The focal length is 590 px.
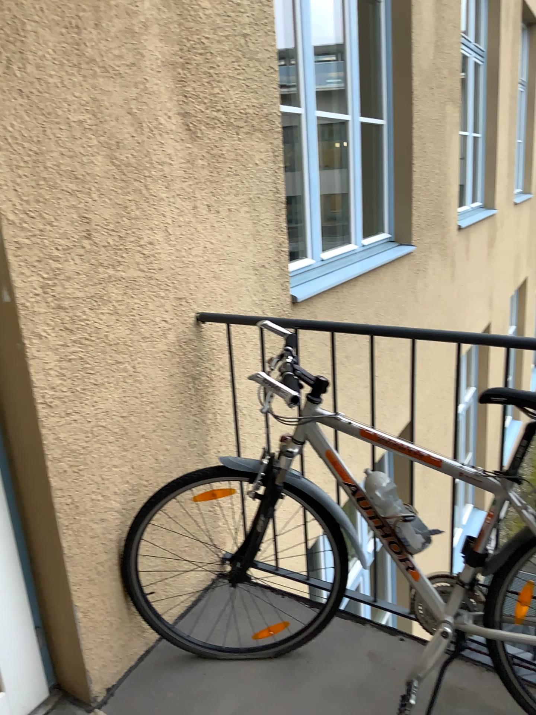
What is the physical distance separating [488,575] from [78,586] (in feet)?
3.71

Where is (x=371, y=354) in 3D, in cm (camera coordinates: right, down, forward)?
(46, 2, 259)

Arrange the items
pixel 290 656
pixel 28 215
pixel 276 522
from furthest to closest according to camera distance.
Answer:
pixel 276 522, pixel 290 656, pixel 28 215

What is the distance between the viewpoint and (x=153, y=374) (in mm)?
1896

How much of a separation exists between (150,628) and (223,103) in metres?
1.80

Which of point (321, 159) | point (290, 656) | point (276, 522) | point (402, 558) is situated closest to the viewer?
point (402, 558)

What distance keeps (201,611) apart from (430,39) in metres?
4.08

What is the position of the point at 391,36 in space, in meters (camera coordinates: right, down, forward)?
(0.82, -2.06, 3.90)

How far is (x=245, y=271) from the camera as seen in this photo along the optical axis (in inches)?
91.6

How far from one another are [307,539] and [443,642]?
1235 millimetres

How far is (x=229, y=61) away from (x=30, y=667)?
2068 millimetres

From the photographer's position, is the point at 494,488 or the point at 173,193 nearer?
the point at 494,488

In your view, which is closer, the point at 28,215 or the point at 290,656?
the point at 28,215

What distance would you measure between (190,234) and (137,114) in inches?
16.5

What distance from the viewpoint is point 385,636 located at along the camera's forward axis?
75.8 inches

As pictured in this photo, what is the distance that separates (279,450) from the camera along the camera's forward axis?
5.73ft

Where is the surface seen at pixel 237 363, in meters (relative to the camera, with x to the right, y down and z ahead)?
(-0.12, 0.05, 2.42)

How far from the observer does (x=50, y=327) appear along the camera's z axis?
4.99 ft

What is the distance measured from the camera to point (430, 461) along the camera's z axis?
56.6 inches

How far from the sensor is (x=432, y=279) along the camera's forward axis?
4.81 meters

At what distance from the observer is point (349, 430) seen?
161 centimetres

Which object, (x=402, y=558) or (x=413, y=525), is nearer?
(x=413, y=525)

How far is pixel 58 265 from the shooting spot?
5.01 ft
